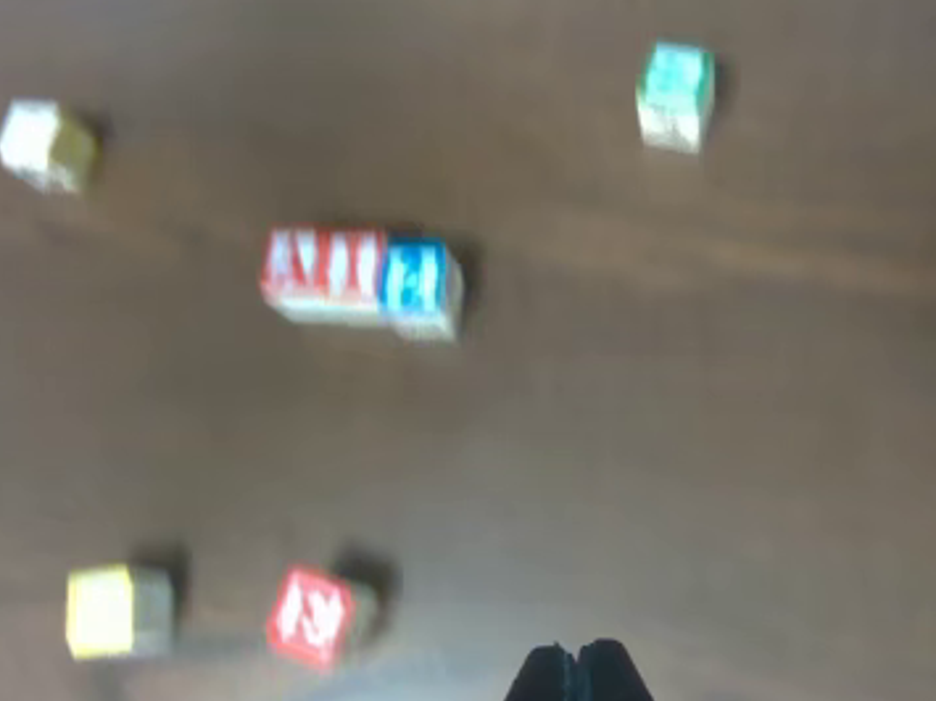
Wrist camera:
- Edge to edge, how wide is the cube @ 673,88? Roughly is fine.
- approx. 3 cm
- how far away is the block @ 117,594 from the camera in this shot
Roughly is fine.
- approx. 37 cm
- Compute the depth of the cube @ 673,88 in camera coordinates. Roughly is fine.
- approx. 39 cm
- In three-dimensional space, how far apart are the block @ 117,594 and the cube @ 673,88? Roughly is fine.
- approx. 33 cm
